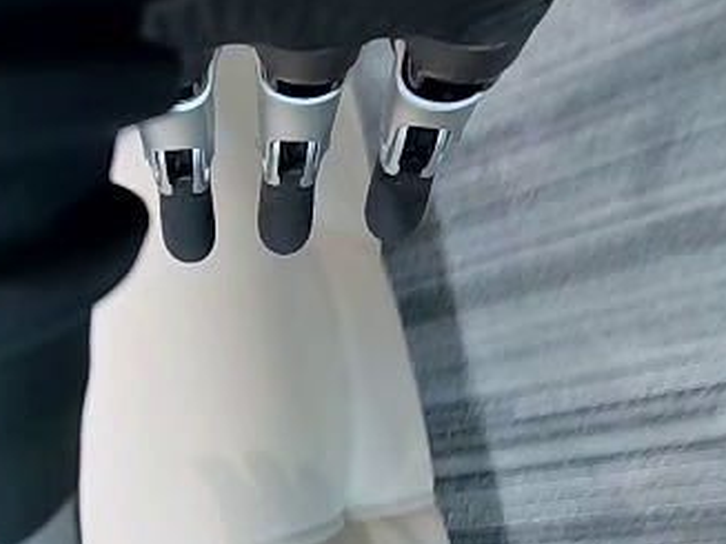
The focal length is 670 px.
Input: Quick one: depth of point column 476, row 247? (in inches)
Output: Close to 27.0 inches.
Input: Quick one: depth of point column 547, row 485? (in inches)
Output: Close to 25.0 inches.
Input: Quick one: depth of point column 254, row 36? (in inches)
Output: Close to 3.3 inches.
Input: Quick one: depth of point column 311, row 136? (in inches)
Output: Close to 6.6 inches.
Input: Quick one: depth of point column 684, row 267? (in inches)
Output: Close to 24.2 inches.
